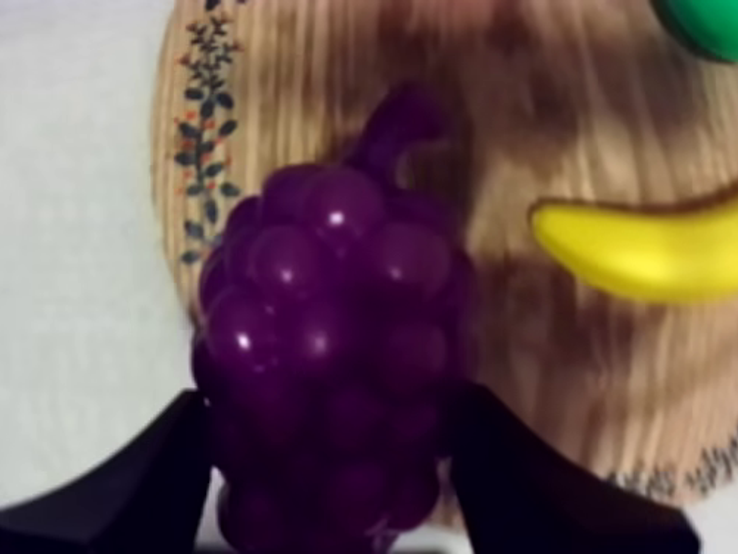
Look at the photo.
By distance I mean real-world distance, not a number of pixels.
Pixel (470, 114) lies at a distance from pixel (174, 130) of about 0.104 metres.
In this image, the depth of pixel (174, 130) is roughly 0.191 metres.
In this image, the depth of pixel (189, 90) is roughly 0.189 metres.
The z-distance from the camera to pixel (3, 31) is 0.201 metres.
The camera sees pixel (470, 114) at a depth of 0.190 metres.
